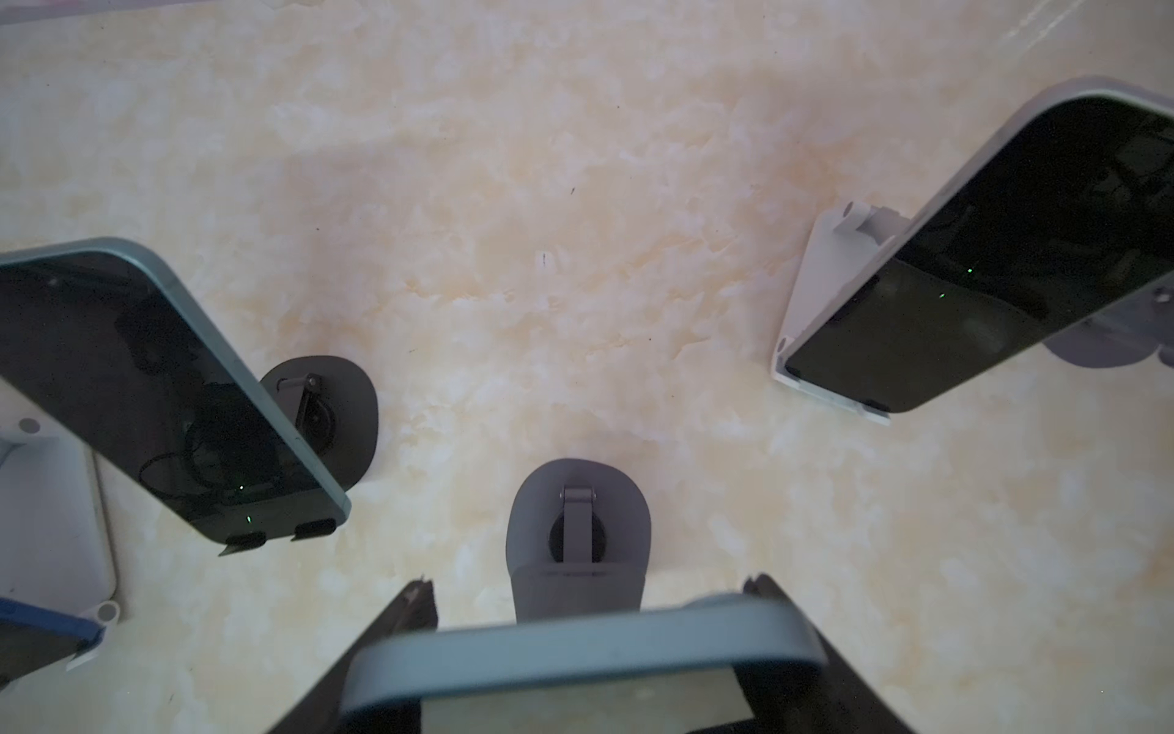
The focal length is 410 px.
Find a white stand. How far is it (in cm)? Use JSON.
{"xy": [853, 233], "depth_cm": 25.1}
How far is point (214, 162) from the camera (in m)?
0.281
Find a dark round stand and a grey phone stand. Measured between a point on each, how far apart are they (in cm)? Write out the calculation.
Dark round stand: at (320, 388), depth ≈ 25.2 cm
Grey phone stand: at (581, 521), depth ≈ 22.6 cm
Gap across the image ≈ 17.3 cm
Depth gap = 25.2 − 22.6 = 2.6 cm
Total distance = √(gap across the image² + depth gap²) = √(17.3² + 2.6²) = 17.5 cm
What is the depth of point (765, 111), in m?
0.277
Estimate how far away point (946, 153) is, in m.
0.269
